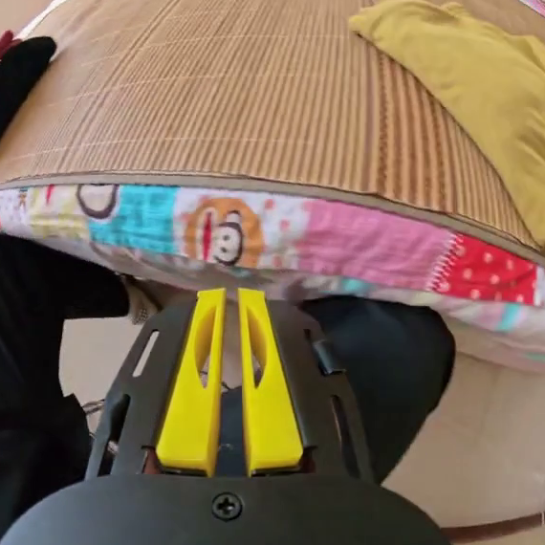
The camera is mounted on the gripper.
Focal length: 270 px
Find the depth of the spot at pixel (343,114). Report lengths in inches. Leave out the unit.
11.1
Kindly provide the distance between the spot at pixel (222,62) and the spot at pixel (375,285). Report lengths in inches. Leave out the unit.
14.2
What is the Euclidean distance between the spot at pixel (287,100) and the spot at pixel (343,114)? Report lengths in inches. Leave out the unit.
2.7
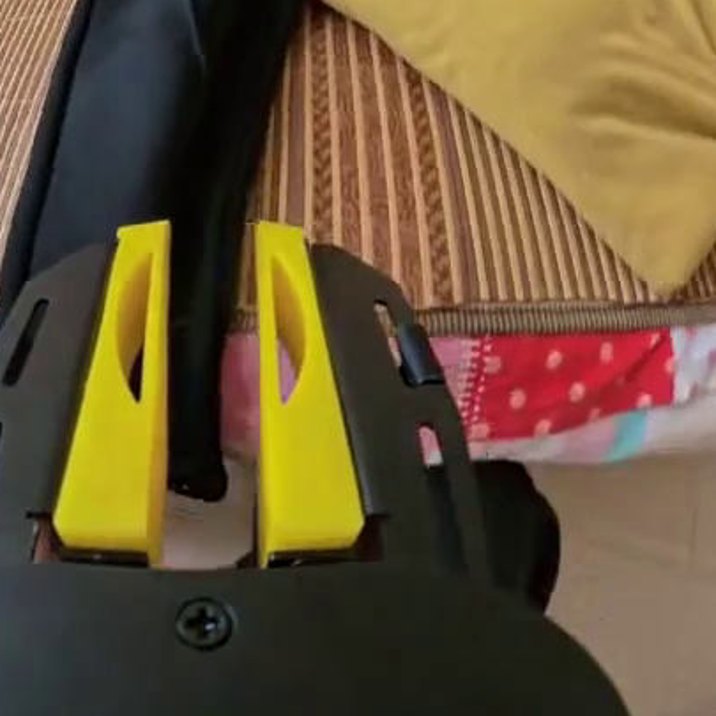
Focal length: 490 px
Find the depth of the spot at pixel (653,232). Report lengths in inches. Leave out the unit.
10.3
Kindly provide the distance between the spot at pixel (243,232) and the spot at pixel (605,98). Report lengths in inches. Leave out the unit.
8.9
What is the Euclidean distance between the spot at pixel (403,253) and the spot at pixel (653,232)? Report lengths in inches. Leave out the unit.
5.8
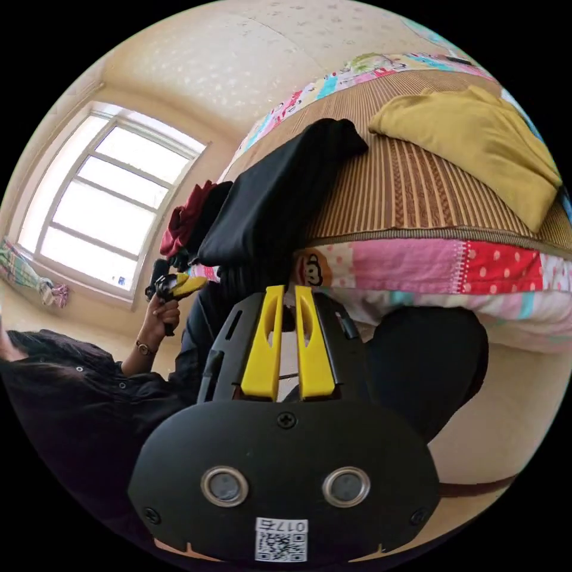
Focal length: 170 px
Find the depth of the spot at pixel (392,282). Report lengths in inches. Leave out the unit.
8.0
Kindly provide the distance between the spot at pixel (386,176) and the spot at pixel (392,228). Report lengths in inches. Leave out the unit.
4.5
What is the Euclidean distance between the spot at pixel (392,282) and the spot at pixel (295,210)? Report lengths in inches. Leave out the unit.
7.5
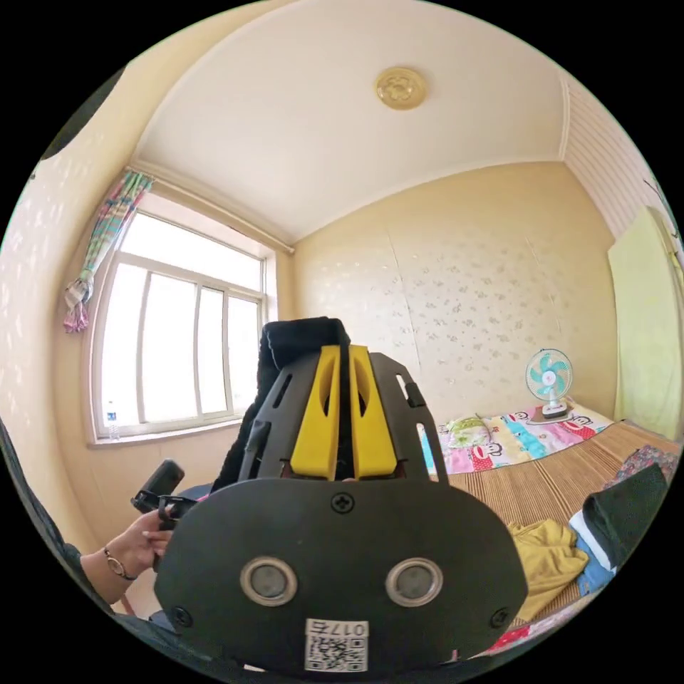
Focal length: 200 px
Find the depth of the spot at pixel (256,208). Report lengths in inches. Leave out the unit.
85.6
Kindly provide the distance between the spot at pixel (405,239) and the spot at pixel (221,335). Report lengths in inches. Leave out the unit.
98.4
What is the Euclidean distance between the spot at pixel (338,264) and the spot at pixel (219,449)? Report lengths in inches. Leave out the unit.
106.8
